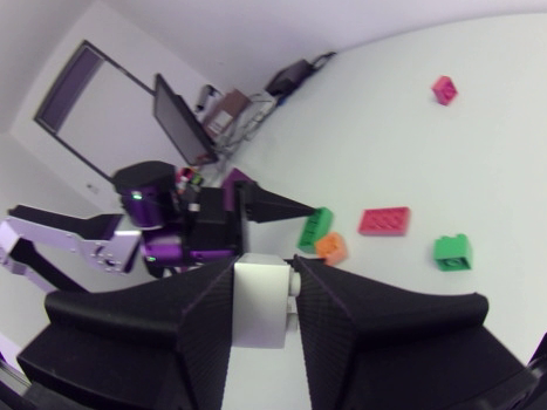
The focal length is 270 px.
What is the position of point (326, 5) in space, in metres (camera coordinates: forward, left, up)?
(0.616, -0.158, 0.586)

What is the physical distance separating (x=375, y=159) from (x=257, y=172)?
1.324ft

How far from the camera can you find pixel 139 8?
145.9 cm

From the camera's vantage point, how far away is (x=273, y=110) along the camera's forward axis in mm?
978

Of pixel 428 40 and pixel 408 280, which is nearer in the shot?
pixel 408 280

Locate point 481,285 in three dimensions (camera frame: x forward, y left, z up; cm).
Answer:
(16.8, -17.6, -7.0)

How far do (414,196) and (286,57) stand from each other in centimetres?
106.0

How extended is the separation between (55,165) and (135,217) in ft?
9.516

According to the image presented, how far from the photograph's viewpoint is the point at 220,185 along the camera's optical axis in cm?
93.2

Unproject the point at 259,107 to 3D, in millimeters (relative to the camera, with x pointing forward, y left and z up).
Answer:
(1209, 66, 464)

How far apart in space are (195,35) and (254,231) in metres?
1.591

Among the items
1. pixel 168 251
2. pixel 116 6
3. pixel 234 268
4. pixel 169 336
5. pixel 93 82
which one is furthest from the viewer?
pixel 93 82

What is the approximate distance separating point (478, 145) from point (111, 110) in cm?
283.1

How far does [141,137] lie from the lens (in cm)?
236.0

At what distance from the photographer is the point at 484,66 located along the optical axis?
0.871 feet

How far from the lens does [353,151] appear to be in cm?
42.8

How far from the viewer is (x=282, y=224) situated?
47.4 centimetres

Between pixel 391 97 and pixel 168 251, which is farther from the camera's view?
pixel 391 97

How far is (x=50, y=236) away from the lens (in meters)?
0.268

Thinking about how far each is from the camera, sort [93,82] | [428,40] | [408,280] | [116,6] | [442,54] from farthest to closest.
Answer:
1. [93,82]
2. [116,6]
3. [428,40]
4. [442,54]
5. [408,280]

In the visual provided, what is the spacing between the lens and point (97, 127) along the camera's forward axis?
2188 millimetres

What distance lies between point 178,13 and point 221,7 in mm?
526

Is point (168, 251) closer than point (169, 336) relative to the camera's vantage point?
No
